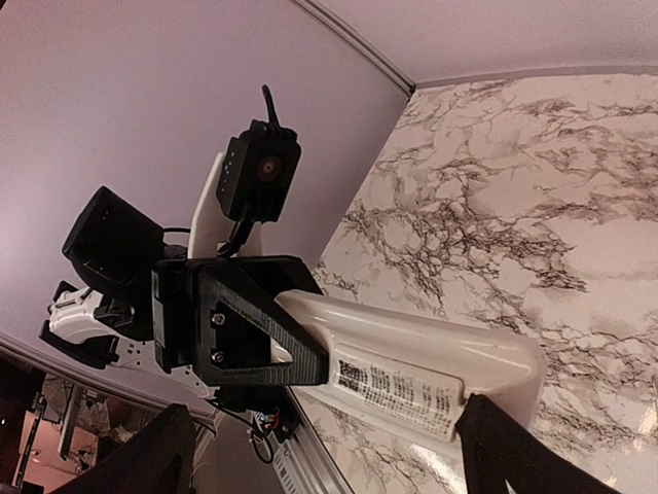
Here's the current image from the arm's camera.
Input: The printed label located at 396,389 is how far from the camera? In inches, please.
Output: 4.5
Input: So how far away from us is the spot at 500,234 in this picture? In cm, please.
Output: 43.2
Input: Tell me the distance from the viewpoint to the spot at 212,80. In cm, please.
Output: 67.1
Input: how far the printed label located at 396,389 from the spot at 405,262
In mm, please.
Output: 461
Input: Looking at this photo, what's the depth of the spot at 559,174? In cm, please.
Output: 38.4
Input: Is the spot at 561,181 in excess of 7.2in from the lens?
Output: Yep
